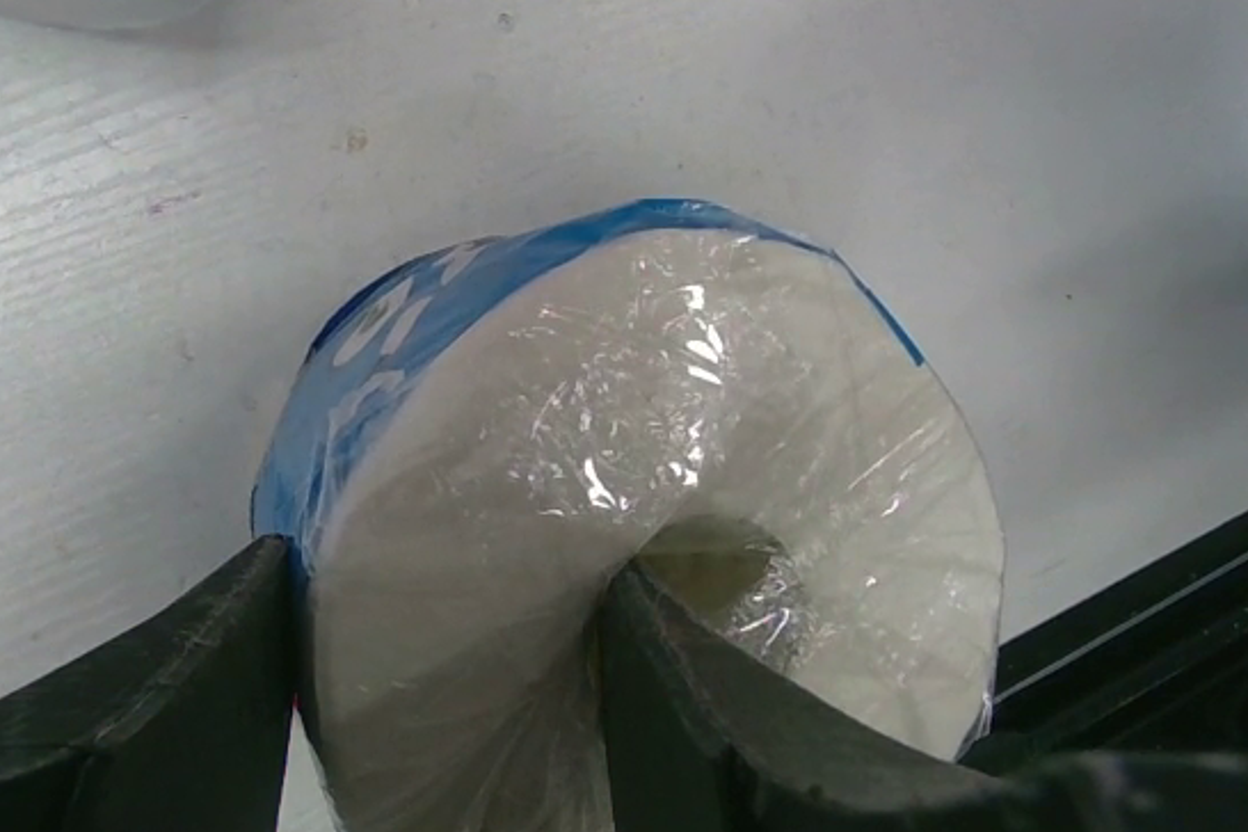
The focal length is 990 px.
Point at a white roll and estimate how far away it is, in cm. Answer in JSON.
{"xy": [620, 385], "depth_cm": 12.8}
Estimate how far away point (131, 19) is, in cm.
18.0
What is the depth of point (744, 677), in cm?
9.3
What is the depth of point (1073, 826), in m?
0.033
